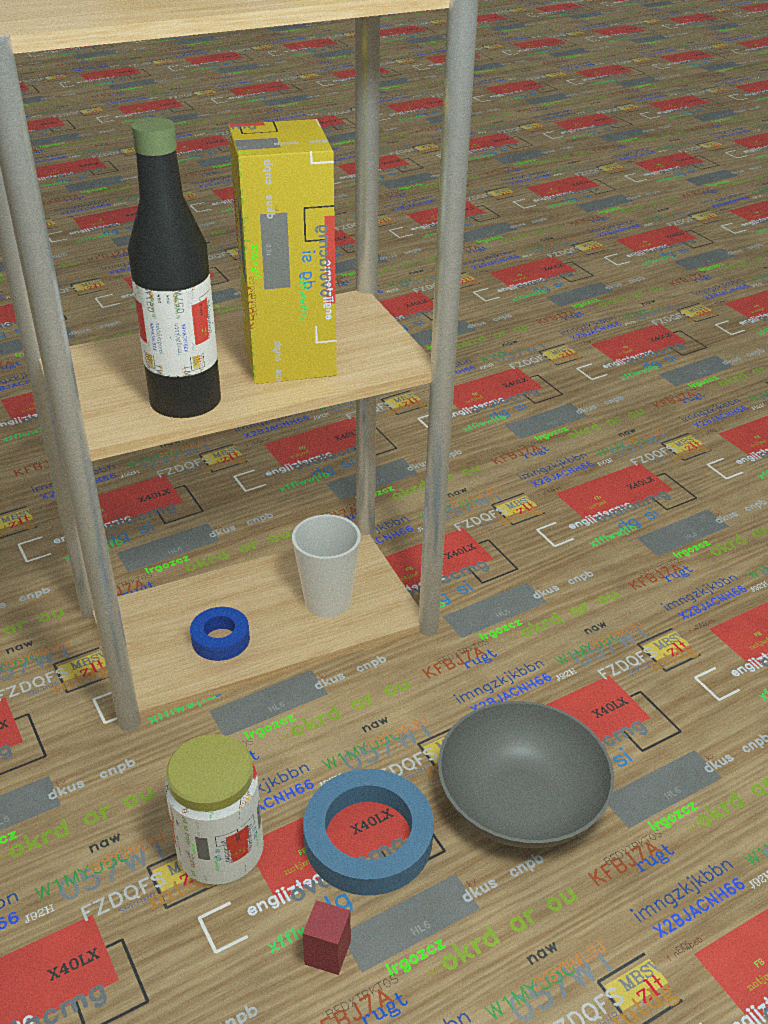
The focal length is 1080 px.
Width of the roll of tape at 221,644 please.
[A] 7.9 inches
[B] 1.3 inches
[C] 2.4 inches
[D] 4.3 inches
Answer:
C
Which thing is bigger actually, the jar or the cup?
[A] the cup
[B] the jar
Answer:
B
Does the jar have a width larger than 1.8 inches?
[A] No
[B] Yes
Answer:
B
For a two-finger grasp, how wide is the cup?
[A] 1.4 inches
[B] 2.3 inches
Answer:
B
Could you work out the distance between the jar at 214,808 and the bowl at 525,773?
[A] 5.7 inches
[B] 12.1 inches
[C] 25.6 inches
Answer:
B
